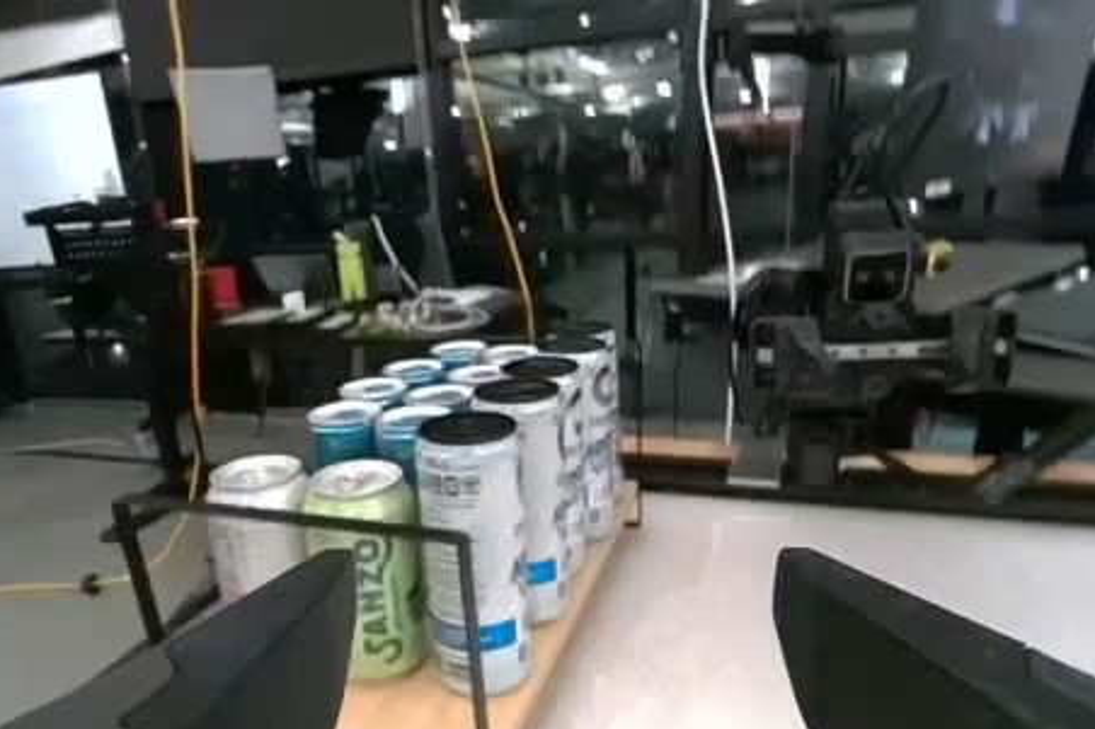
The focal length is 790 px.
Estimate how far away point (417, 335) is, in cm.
218.2
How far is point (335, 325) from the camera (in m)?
2.29
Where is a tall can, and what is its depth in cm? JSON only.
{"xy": [585, 349], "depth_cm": 58.4}
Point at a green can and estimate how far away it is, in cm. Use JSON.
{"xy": [359, 488], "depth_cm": 44.4}
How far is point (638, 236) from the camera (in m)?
3.33
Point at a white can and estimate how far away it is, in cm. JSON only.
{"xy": [262, 483], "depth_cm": 45.5}
